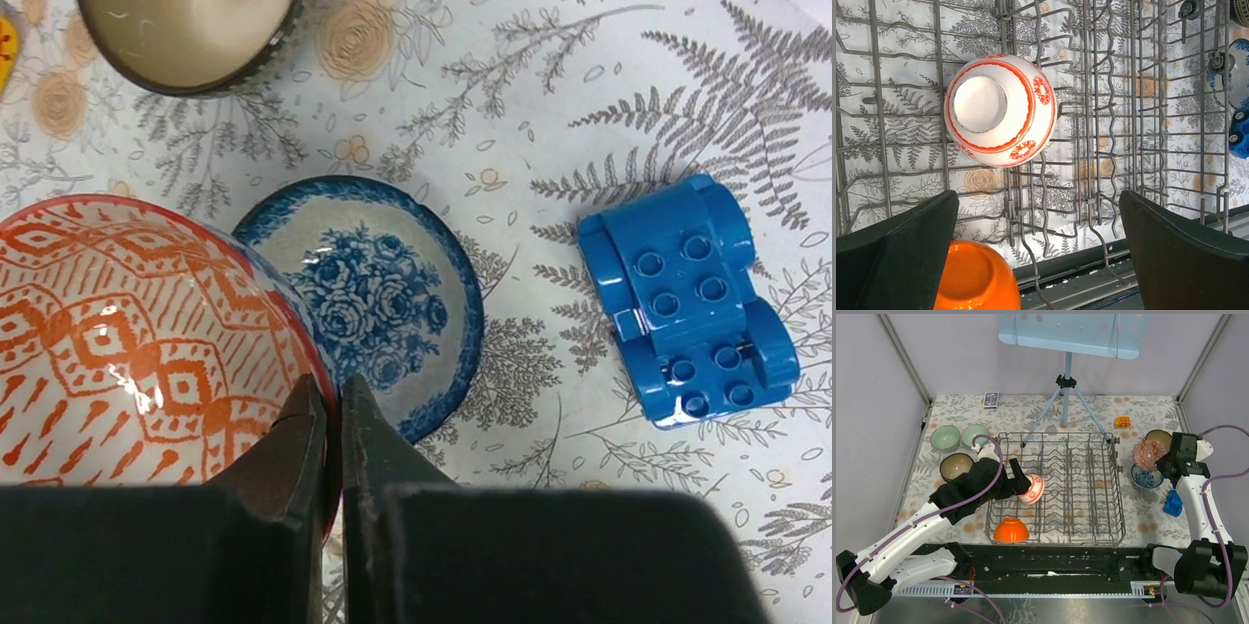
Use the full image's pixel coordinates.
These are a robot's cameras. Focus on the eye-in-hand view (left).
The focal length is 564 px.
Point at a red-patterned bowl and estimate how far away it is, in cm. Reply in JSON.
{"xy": [120, 331], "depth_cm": 18.2}
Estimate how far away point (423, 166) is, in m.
0.266
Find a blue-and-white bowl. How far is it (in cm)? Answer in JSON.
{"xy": [393, 292], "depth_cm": 26.7}
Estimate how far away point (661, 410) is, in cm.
22.7
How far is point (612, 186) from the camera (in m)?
0.241
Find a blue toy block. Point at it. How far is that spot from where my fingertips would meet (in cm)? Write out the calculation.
Where the fingertips would meet: at (335, 387), depth ≈ 14.9 cm
Blue toy block: at (691, 305), depth ≈ 20.8 cm
Ahead = object depth − fingertip depth = 20.8 − 14.9 = 5.9 cm
Right of the fingertips ≈ 13.3 cm
Down from the fingertips ≈ -2.3 cm
Straight-line distance = √(ahead² + right² + down²) = √(5.9² + 13.3² + (-2.3)²) = 14.7 cm
